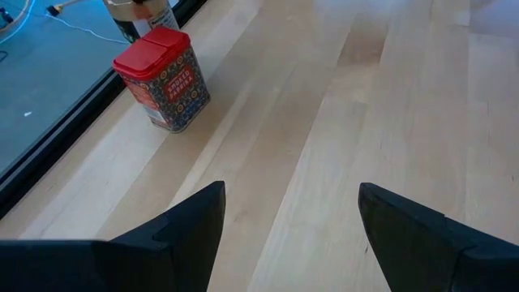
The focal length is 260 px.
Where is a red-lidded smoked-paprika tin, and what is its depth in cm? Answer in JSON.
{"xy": [157, 68], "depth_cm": 22.5}
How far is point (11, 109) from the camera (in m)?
1.662
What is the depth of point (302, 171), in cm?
24.3
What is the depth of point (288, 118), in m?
0.279
